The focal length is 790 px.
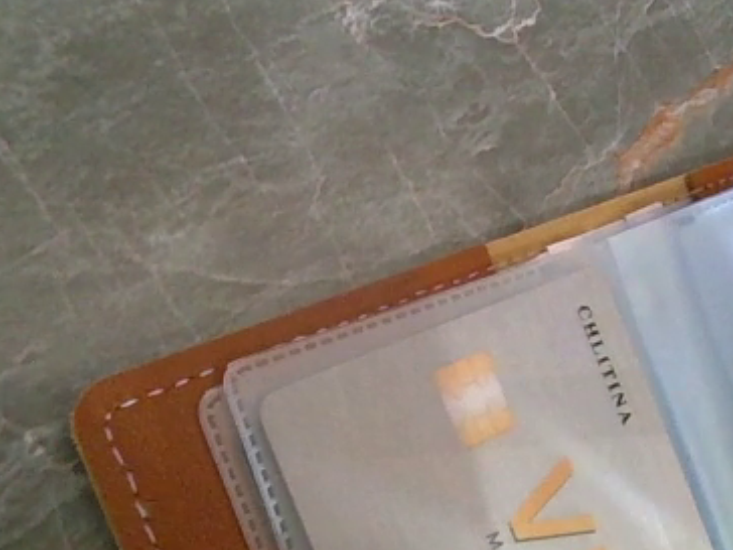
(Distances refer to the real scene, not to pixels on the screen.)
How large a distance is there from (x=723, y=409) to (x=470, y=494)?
0.05 meters

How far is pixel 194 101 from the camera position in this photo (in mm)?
105

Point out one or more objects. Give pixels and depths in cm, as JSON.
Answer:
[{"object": "credit card", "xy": [462, 464], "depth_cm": 9.9}, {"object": "card holder", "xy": [150, 464], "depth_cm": 8.9}]

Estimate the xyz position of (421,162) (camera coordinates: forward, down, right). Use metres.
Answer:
(0.116, -0.016, 0.008)

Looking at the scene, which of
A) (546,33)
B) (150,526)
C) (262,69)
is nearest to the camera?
(150,526)

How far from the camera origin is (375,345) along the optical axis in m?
0.10

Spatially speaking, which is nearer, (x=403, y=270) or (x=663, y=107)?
(x=403, y=270)

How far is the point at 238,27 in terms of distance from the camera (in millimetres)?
110

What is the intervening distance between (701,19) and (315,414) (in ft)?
0.35

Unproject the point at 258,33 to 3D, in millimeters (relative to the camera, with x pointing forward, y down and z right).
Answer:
(111, -32, -14)

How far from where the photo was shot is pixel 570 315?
11.1 centimetres

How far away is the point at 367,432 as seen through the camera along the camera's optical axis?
9.6cm

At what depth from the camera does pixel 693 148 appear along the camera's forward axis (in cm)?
13.8

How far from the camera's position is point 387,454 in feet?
0.32

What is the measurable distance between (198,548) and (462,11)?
0.09 metres

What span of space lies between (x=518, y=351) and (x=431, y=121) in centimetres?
3.7

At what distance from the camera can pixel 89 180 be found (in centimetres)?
9.8

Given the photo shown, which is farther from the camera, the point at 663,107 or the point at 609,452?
the point at 663,107
